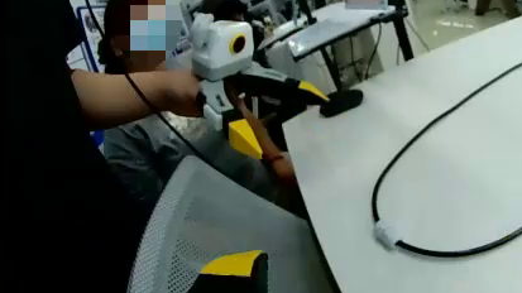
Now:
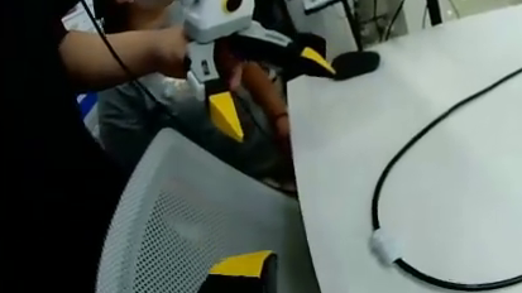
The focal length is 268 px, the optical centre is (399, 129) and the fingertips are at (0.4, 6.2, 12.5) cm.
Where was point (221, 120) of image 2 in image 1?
[241, 142]
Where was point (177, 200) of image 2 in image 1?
[203, 220]
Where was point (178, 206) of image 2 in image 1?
[204, 226]
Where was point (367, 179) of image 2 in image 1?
[365, 189]
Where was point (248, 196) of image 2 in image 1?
[266, 215]
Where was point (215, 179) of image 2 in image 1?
[236, 200]
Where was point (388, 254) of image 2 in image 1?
[390, 239]
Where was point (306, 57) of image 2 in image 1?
[304, 89]
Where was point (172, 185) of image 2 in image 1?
[197, 206]
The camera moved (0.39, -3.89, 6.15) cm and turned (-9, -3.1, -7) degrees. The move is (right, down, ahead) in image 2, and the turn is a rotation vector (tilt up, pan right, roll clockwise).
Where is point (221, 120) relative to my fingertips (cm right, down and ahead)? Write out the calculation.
In image 1: (241, 142)
Lens distortion: too large to triangulate
Estimated depth ≈ 19.6 cm
Right of the camera ≈ -15.5 cm
Down from the camera ≈ -0.8 cm
From the fingertips = (right, down, depth) - fingertips = (-15.5, -0.8, 19.6) - (0.4, 6.2, 12.5) = (-15.9, -7.0, 7.1) cm
Between the fingers? no
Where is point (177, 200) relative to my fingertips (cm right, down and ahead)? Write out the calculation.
In image 1: (203, 220)
Lens distortion: too large to triangulate
Estimated depth ≈ 18.5 cm
Right of the camera ≈ -21.5 cm
Down from the camera ≈ 6.8 cm
From the fingertips = (right, down, depth) - fingertips = (-21.5, 6.8, 18.5) - (0.4, 6.2, 12.5) = (-21.9, 0.6, 6.0) cm
Between the fingers? no
